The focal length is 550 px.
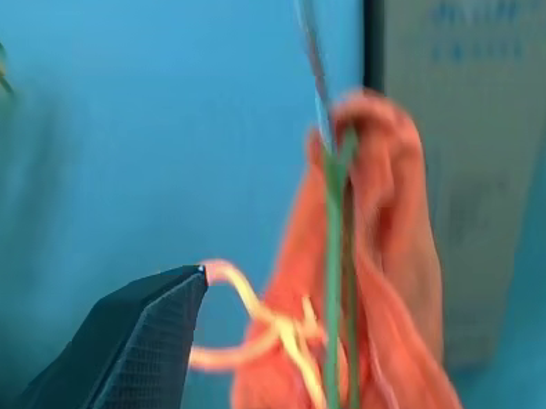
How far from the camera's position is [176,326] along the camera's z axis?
0.305 ft

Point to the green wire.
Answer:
(333, 312)

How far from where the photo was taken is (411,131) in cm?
11.9

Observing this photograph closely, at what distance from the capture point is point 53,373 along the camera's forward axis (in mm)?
70

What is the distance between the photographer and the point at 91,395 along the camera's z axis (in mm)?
66

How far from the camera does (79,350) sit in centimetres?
7.3

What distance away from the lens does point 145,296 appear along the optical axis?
8.6 cm

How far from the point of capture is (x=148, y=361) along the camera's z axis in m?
0.079
